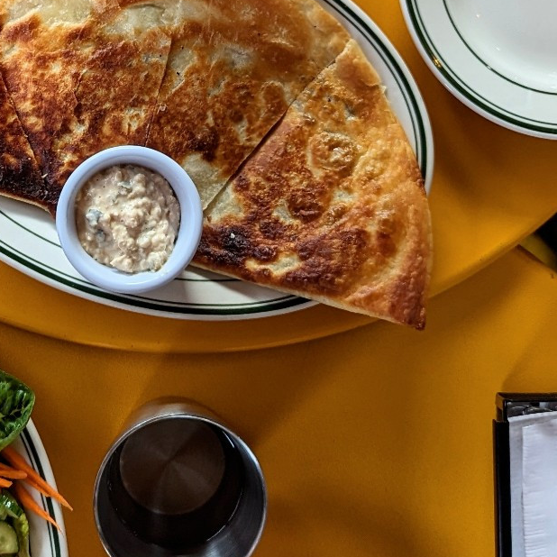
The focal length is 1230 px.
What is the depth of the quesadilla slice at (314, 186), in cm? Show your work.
Edges: (351, 42), (351, 312)
Actual span ≈ 15.0 cm
Apparent span = 312 - 42 = 270 px
Distance = focal length * actual span / apparent span = 1230 * 15.0 / 270 = 68.3 cm
